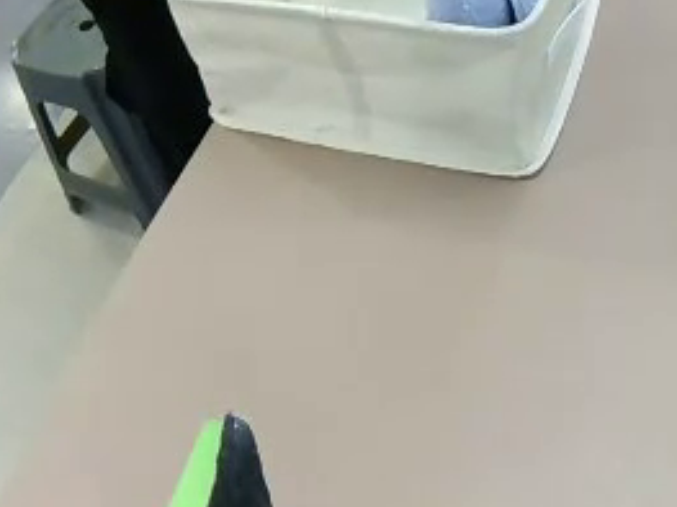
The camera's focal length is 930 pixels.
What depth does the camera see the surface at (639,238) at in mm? 608
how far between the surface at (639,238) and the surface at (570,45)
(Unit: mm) 160
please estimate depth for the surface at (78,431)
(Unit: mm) 608
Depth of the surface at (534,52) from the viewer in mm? 581
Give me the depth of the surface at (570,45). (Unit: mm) 666
